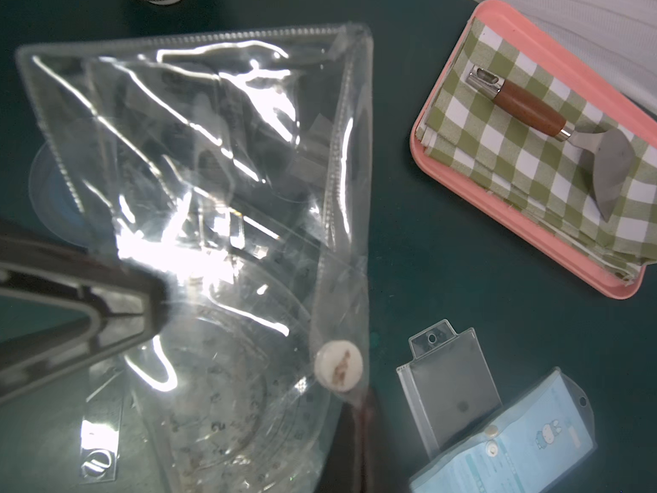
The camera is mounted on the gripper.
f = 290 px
**How far is the wooden-handled knife at (526, 106) from the point at (596, 293) in m?**
approximately 0.217 metres

**How far is the point at (515, 114) from the point at (470, 52) in m?**
approximately 0.081 metres

**How far is the point at (587, 377) from the point at (594, 338) in m?**
approximately 0.042 metres

**How far is the point at (455, 260) from the point at (480, 457) in m?**
approximately 0.176 metres

**Work out how far the wooden-handled knife at (526, 106) is from the camera's viewpoint. [m]**
approximately 0.285 metres

**Is the point at (470, 52) further back in the scene than the point at (480, 457)? Yes or no?**
yes

**Find the distance between the point at (455, 260) and the camera. [m]**
approximately 0.288 metres

**What depth does the camera see the point at (587, 377) at in m?**
approximately 0.291 metres

